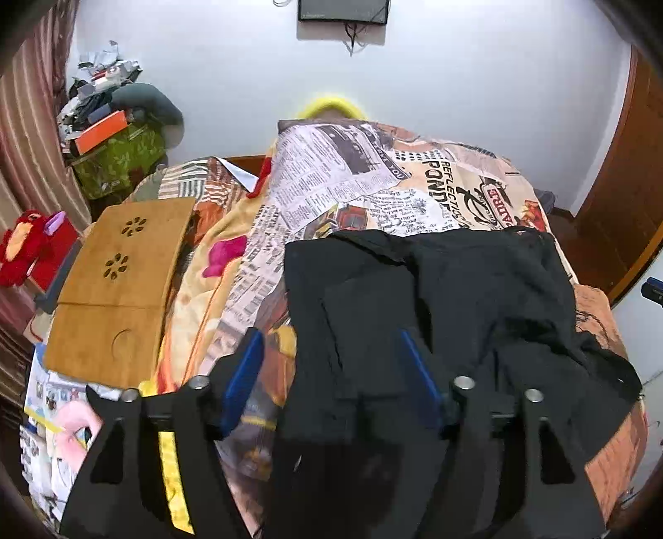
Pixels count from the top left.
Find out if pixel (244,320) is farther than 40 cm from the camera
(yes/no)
no
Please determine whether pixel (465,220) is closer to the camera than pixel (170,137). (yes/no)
yes
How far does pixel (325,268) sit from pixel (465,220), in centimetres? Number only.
31.5
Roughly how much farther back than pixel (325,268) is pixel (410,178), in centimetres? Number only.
18.6
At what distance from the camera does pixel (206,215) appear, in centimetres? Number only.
68.2
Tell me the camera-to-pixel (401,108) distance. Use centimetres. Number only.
111.6
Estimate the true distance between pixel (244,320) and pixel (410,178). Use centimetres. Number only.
44.2
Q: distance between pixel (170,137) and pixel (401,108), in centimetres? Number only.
135.4
